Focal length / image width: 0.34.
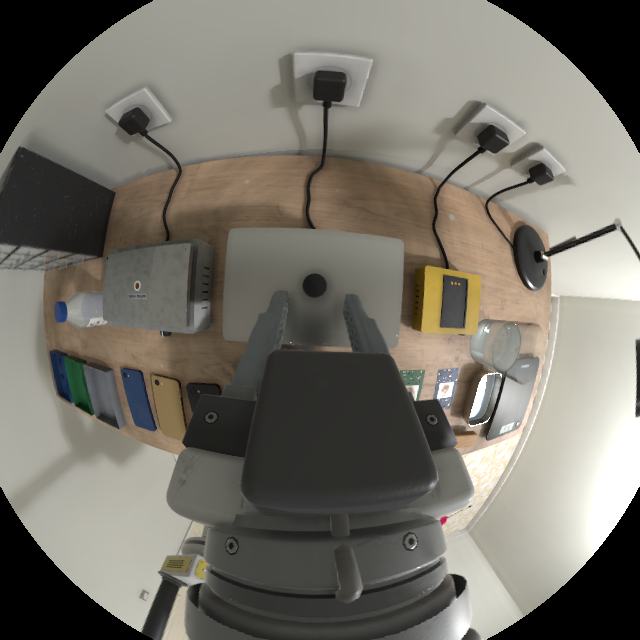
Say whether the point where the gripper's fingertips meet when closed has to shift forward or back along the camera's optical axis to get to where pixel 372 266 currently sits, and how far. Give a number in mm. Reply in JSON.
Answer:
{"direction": "forward", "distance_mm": 43}

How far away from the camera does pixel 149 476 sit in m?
0.827

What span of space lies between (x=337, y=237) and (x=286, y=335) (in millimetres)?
110

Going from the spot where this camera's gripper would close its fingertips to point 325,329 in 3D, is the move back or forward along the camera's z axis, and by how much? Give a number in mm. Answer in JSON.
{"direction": "forward", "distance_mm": 47}

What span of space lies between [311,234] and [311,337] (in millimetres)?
103

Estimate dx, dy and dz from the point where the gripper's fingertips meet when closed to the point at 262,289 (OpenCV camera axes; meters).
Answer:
(-0.054, -0.016, 0.039)

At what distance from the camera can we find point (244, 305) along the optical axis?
20.8 cm

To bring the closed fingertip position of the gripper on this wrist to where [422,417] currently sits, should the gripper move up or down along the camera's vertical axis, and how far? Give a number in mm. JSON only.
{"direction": "down", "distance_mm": 45}

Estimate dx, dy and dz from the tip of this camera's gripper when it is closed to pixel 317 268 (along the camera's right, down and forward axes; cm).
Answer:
(0.0, -3.6, 4.0)

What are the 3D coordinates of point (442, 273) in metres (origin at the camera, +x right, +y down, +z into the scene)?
(0.194, -0.073, 0.301)

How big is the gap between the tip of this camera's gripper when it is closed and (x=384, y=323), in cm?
8.7

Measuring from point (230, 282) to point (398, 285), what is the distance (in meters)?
0.172

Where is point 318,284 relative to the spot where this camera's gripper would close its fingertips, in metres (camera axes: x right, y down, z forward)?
(0.002, -0.017, 0.023)

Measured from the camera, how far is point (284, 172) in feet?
1.015

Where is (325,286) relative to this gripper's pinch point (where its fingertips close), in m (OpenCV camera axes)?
(0.008, -0.016, 0.023)

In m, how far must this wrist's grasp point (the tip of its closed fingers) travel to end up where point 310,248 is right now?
0.068

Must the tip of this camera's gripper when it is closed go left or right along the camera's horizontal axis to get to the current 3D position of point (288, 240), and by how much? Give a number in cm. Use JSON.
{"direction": "left", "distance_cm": 2.8}

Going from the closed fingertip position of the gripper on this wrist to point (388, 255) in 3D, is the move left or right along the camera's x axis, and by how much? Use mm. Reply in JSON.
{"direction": "right", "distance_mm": 74}

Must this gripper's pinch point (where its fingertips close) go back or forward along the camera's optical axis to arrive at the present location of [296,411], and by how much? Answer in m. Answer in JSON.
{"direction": "back", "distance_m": 0.133}

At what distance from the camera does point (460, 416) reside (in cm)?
37.6
